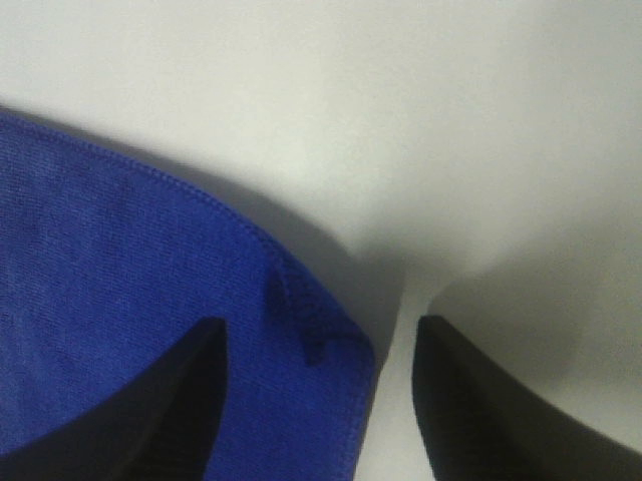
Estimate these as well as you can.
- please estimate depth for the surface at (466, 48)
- 11.3cm.
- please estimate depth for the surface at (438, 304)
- 12.9cm.
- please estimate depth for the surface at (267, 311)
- 14.0cm.
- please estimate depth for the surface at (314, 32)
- 12.5cm.
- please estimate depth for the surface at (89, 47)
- 15.0cm.
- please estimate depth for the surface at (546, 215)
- 11.5cm.
